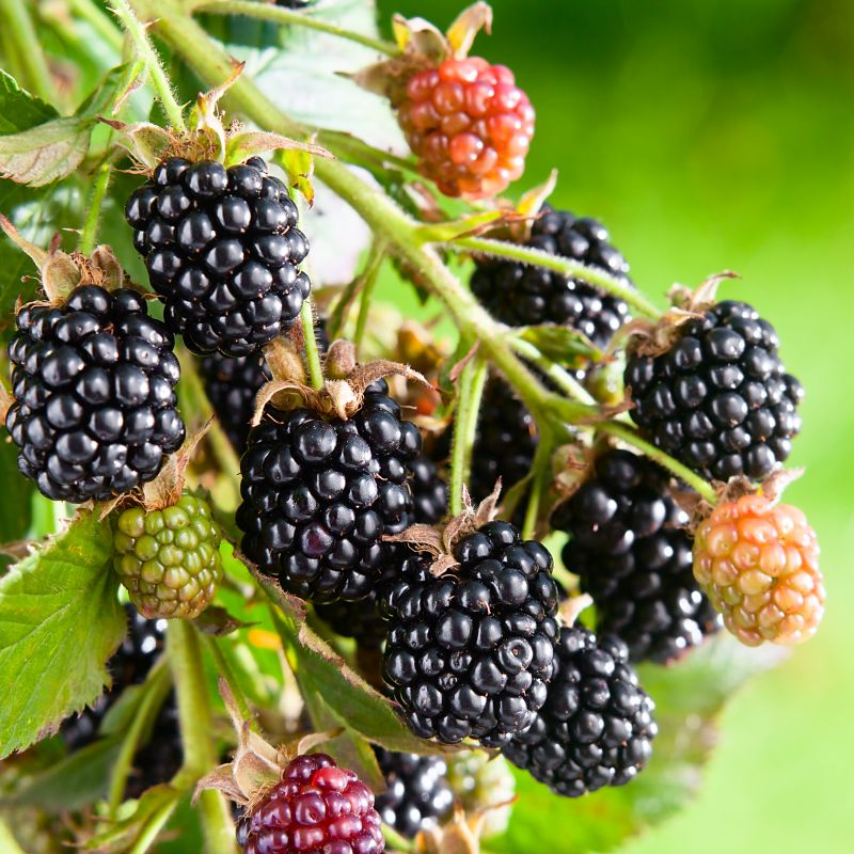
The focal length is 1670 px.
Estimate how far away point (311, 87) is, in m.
0.248
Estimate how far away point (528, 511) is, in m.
0.200
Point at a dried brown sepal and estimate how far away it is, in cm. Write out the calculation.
Pixel: (673, 317)
Edges: (629, 352), (731, 272)
Span in the image = √((731 − 629)² + (352 − 272)²) = 130 px
Actual span ≈ 1.6 cm
Distance from the camera = focal length × actual span / span in the image = 1670 × 1.6 / 130 = 20.6 cm
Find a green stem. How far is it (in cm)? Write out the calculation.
Pixel: (557, 267)
Edges: (451, 241), (660, 312)
Span in the image = √((660 − 451)² + (312 − 241)²) = 221 px
Actual span ≈ 2.7 cm
Distance from the camera = focal length × actual span / span in the image = 1670 × 2.7 / 221 = 20.4 cm
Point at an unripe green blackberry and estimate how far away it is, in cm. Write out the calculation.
Pixel: (169, 557)
Edges: (163, 507), (176, 616)
Span in the image = √((176 − 163)² + (616 − 507)²) = 110 px
Actual span ≈ 1.2 cm
Distance from the camera = focal length × actual span / span in the image = 1670 × 1.2 / 110 = 18.2 cm
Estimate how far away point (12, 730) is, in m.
0.180
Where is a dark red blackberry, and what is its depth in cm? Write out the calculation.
Pixel: (472, 637)
Edges: (444, 742), (504, 522)
Span in the image = √((504 − 444)² + (742 − 522)²) = 228 px
Actual span ≈ 2.4 cm
Distance from the camera = focal length × actual span / span in the image = 1670 × 2.4 / 228 = 17.6 cm
